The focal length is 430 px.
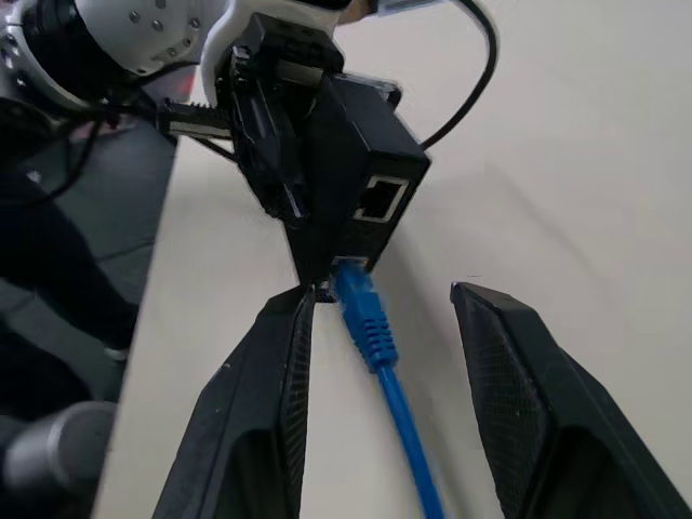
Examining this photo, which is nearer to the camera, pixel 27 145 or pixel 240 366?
pixel 240 366

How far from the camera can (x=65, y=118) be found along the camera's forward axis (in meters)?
0.250

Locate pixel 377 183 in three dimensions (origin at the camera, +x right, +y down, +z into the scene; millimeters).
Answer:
(10, -20, 116)

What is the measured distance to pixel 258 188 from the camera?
146 mm

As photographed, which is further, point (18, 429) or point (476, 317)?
point (18, 429)

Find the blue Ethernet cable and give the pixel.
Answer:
[374, 334]

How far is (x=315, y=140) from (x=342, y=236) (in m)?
0.032

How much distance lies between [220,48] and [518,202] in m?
0.202

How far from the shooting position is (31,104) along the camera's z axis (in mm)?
236

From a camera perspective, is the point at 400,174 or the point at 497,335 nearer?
the point at 497,335

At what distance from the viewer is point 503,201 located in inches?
11.03

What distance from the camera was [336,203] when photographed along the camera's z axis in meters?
0.124

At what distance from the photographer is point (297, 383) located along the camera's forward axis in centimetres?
7.0

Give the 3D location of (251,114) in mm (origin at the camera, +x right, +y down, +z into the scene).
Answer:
(-31, -51, 149)

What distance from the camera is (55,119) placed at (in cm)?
24.8

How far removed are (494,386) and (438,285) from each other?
0.167m

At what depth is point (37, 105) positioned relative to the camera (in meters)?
0.237

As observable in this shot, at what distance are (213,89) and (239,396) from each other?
0.494 feet
